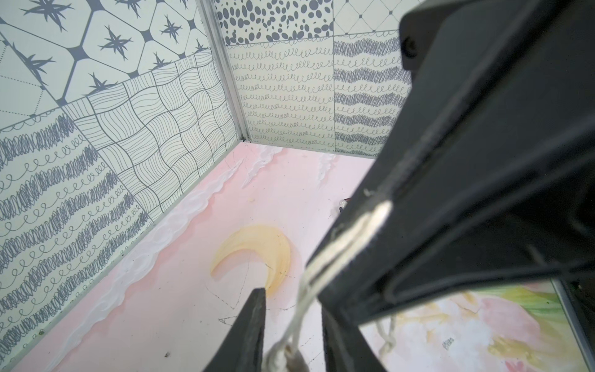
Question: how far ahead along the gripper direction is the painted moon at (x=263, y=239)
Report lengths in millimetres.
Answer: About 264 mm

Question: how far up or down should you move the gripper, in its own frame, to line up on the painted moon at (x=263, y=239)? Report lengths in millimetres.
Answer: Down by 201 mm

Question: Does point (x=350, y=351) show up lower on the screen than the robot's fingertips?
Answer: Yes

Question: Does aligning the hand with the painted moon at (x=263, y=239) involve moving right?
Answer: No

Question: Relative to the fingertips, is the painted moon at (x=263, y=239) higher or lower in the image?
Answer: Higher

